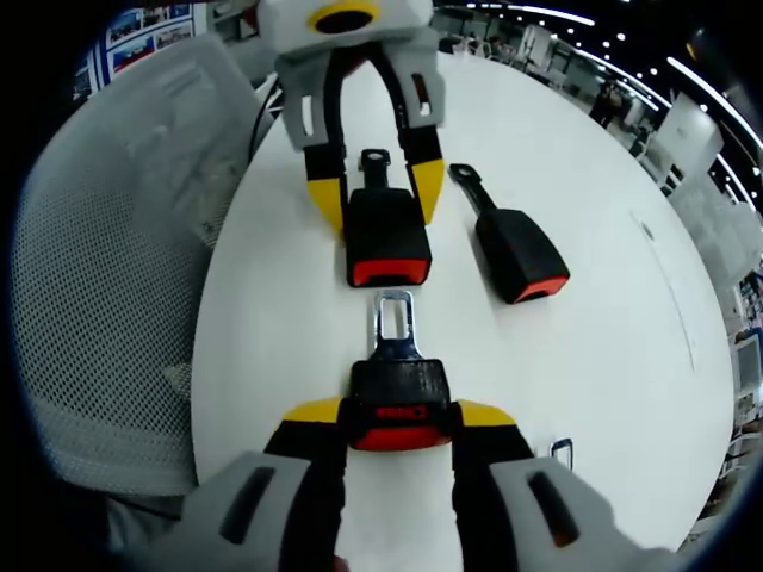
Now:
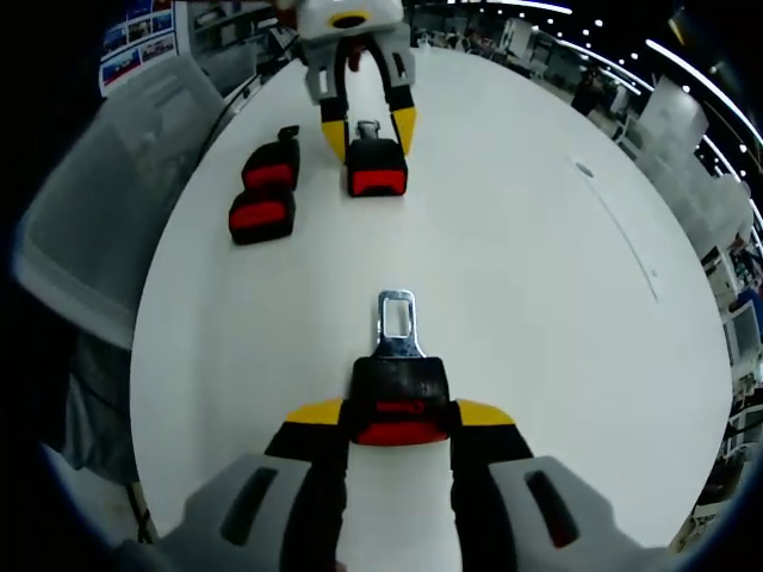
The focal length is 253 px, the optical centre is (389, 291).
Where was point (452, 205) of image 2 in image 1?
[574, 300]
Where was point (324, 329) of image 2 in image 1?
hidden
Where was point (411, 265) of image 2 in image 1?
[551, 387]
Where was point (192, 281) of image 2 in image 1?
[268, 412]
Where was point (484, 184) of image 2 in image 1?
[590, 265]
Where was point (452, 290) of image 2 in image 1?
[579, 408]
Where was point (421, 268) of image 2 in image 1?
[558, 390]
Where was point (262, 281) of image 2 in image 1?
hidden
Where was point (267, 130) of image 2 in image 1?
hidden
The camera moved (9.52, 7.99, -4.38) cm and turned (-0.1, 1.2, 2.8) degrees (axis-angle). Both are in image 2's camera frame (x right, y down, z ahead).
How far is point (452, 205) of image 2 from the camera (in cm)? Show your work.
Match in image 1: (574, 300)
Lens distortion: too large to triangulate
Depth by eye: about 22.1 cm
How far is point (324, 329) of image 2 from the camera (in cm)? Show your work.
Match in image 1: hidden, so can't triangulate
Depth by eye: about 15.7 cm
